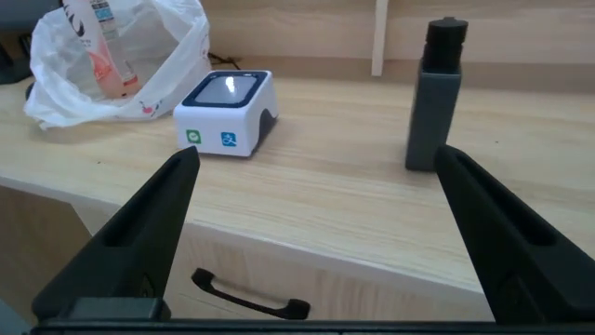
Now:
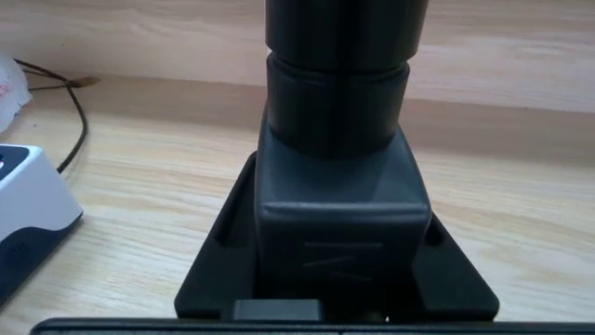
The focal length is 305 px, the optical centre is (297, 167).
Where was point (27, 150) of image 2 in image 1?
[265, 73]
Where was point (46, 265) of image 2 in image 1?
[268, 134]
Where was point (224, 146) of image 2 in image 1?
[344, 89]
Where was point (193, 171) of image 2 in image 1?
[329, 101]
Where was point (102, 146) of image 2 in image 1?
hidden
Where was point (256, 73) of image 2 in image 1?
[356, 48]
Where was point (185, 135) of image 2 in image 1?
[316, 85]
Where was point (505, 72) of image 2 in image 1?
[557, 35]
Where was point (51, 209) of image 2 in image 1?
[273, 105]
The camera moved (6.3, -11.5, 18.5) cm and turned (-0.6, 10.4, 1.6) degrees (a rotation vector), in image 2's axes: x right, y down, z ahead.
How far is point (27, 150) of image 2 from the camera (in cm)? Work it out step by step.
Match in image 1: (265, 73)
Lens distortion: small
Corrected for the turn = (265, 73) rotated by (0.6, -10.4, -1.6) degrees = (204, 68)
Parallax in x = 204 - 27 = 177 px
Pixels from centre = 204 - 297 = -93 px
Depth = (focal length * move right - pixels from centre * move ahead) / parallax = (305 * 6.3 - (-93) * 18.5) / 177 = (1921.5 - (-1720.5)) / 177 = 3642 / 177 = 20.6 cm
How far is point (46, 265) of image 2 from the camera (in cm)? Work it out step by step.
Match in image 1: (268, 134)
Lens distortion: small
Corrected for the turn = (268, 134) rotated by (0.6, -10.4, -1.6) degrees = (209, 131)
Parallax in x = 209 - 46 = 163 px
Pixels from centre = 209 - 297 = -88 px
Depth = (focal length * move right - pixels from centre * move ahead) / parallax = (305 * 6.3 - (-88) * 18.5) / 163 = (1921.5 - (-1628)) / 163 = 3549.5 / 163 = 21.8 cm
